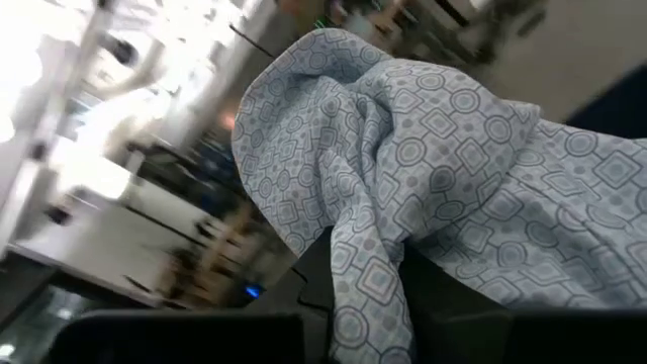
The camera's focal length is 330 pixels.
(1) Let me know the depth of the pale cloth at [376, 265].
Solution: 8cm.
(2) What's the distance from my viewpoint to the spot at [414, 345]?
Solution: 6cm.
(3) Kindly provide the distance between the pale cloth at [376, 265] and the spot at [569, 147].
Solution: 9cm.
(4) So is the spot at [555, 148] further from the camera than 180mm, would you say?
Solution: No.
